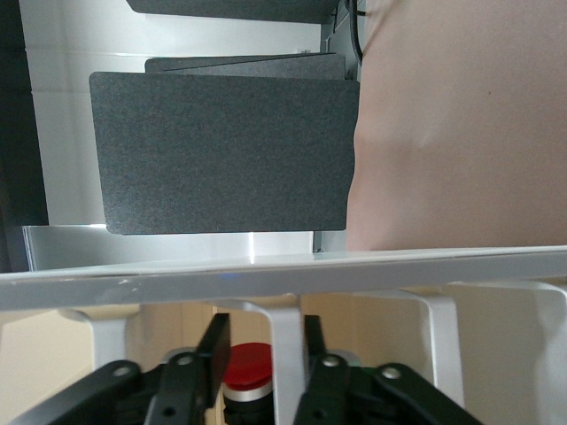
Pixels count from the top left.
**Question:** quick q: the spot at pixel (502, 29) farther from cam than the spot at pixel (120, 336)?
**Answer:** Yes.

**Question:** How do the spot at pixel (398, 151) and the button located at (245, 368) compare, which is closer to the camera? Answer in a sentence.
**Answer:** Depth-wise, of the spot at pixel (398, 151) and the button located at (245, 368), the nearer is the button located at (245, 368).

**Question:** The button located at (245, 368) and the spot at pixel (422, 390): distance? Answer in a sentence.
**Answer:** Taking depth into account, the button located at (245, 368) and the spot at pixel (422, 390) are 103 millimeters apart.

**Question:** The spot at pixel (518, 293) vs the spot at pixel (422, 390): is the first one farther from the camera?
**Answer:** Yes.

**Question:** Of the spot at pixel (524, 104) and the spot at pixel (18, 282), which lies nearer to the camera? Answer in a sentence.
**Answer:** Of the spot at pixel (524, 104) and the spot at pixel (18, 282), nearest the camera position is the spot at pixel (18, 282).

